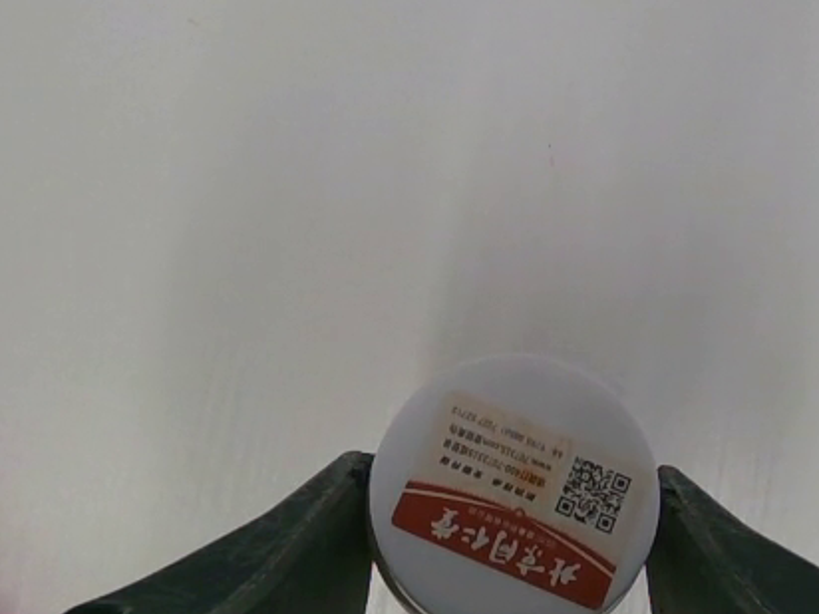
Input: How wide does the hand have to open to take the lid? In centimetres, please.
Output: 3.9
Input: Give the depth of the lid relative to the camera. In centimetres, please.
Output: 10.6
